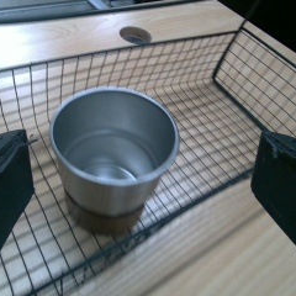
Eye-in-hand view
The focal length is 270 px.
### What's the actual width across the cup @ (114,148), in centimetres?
about 7.5 centimetres

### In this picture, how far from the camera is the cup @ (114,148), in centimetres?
about 20.7 centimetres

